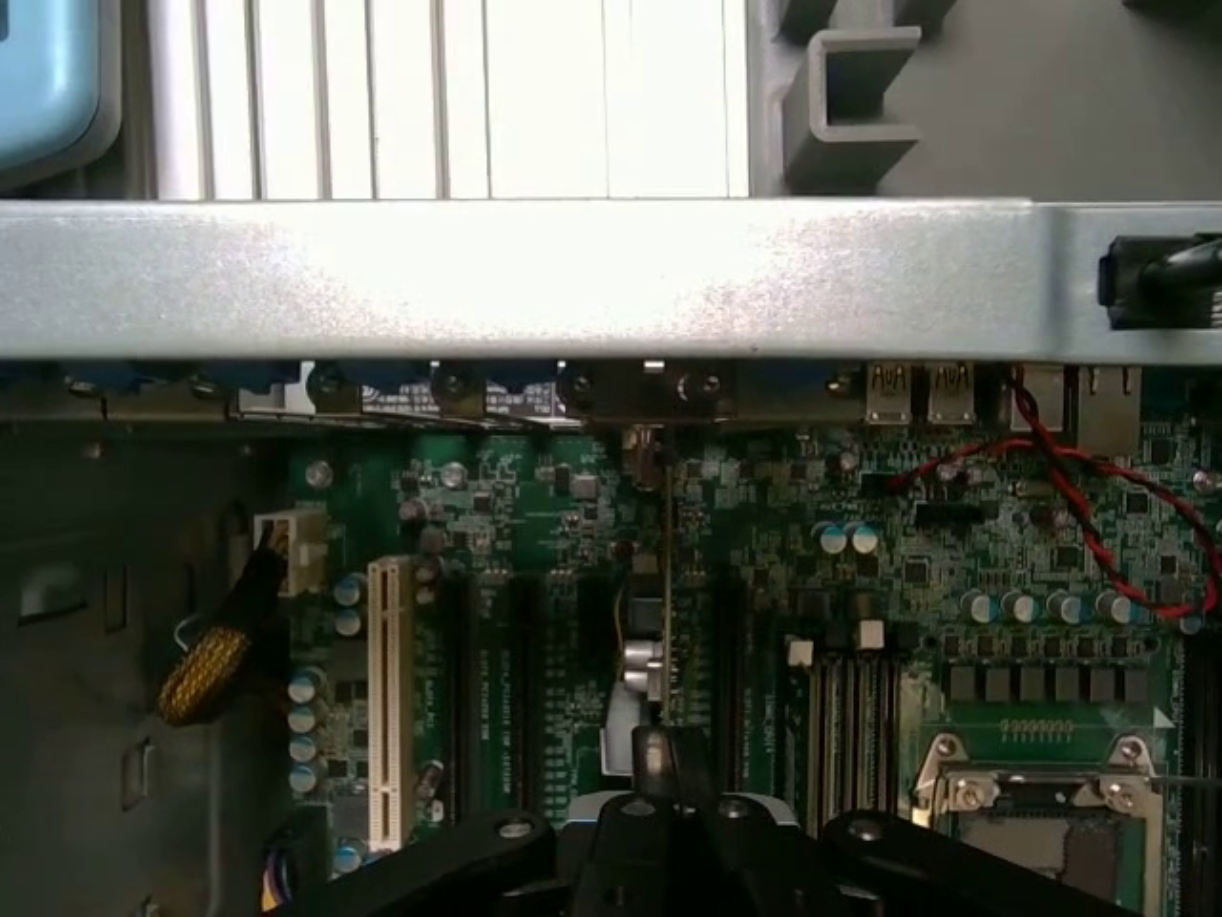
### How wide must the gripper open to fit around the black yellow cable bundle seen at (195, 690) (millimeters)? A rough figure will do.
11 millimetres

